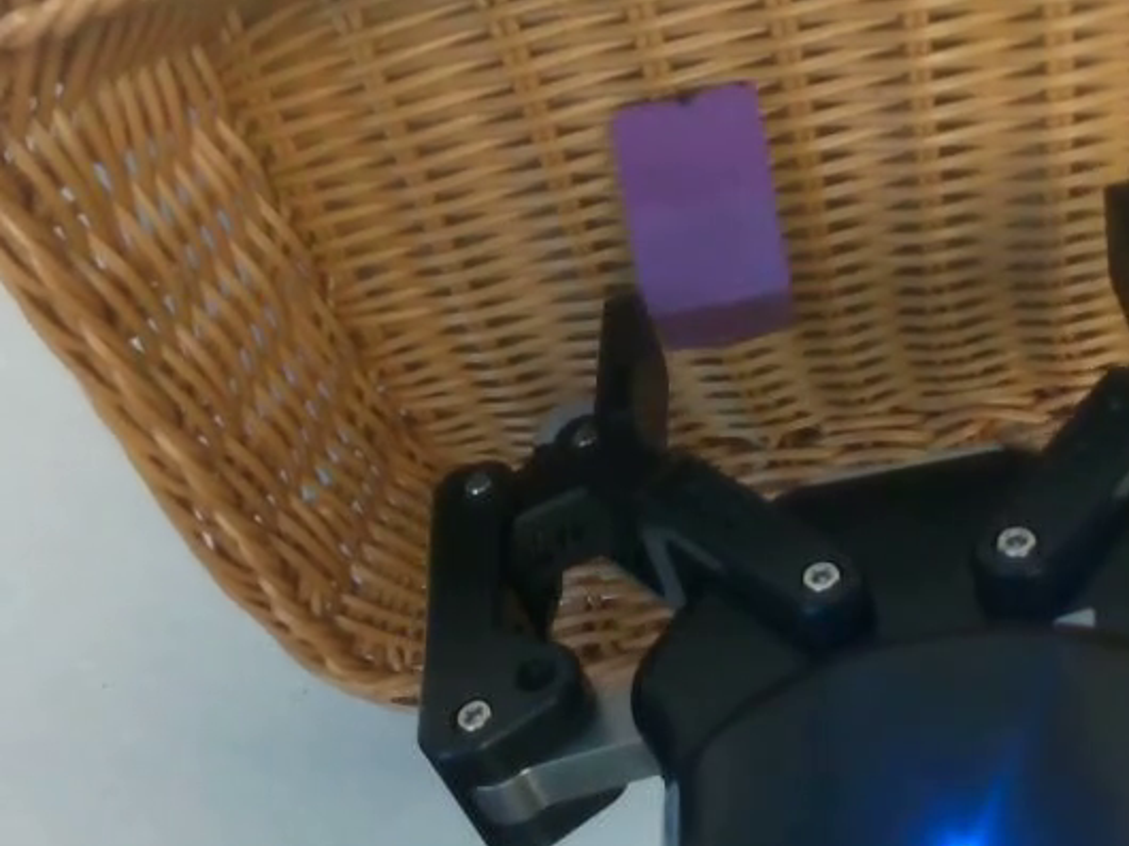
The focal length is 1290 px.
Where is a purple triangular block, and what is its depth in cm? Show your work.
Pixel: (701, 218)
Endpoints: (679, 97), (727, 344)
Apparent span = √((727 − 679)² + (344 − 97)²) = 252 px
Actual span ≈ 5.4 cm
Depth = focal length × actual span / apparent span = 1290 × 5.4 / 252 = 27.6 cm
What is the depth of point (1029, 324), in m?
0.300
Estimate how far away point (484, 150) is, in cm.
27.3
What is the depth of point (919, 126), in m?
0.269
